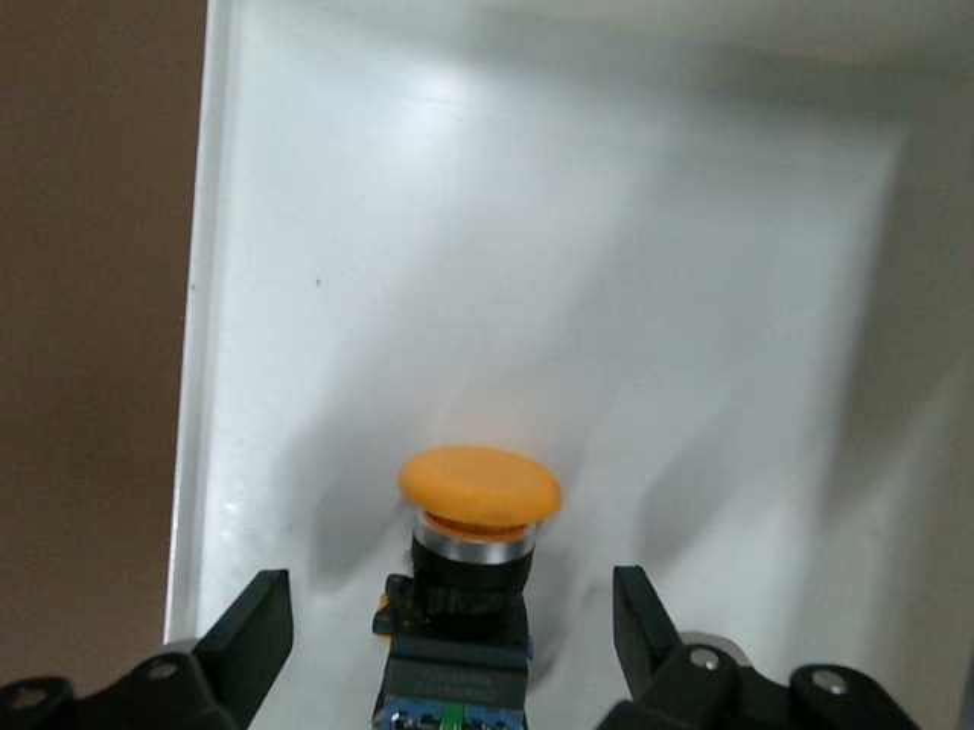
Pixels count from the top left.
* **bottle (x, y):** can't see any bottle
